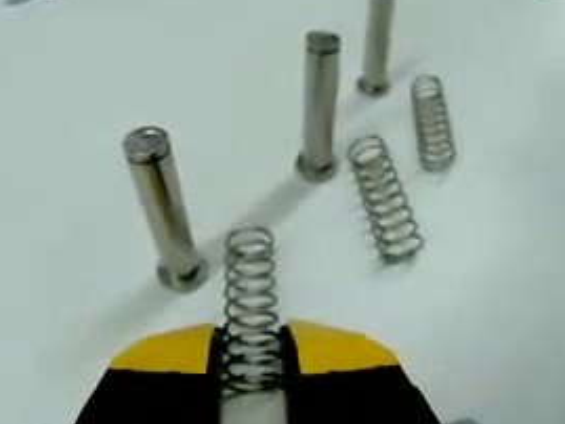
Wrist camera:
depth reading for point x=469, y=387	0.119 metres
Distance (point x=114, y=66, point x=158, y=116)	0.062 metres
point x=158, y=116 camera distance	0.201 metres
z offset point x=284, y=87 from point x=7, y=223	0.062 metres
